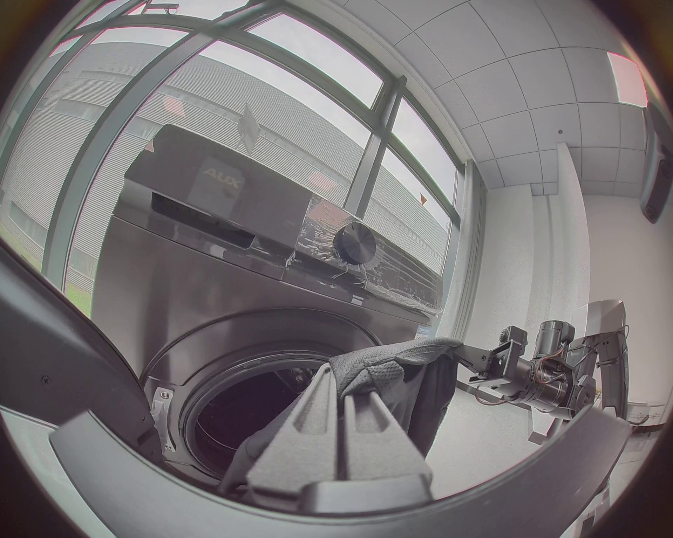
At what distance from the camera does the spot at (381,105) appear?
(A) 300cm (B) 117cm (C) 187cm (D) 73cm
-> (B)
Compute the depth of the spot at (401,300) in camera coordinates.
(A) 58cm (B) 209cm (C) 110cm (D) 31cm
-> (D)
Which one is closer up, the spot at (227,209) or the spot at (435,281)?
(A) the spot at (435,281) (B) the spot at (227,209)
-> (B)
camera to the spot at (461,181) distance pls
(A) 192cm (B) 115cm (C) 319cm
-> (A)
